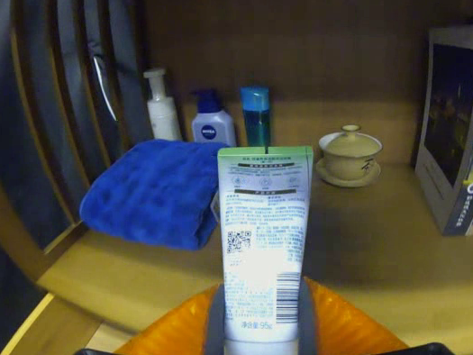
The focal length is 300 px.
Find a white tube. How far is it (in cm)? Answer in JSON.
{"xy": [263, 256], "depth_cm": 12.2}
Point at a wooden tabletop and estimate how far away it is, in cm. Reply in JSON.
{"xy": [399, 265], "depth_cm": 29.3}
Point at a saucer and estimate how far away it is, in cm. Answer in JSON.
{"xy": [361, 182], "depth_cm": 43.2}
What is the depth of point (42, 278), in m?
0.282
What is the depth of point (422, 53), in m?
0.367
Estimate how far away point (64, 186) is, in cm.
34.4
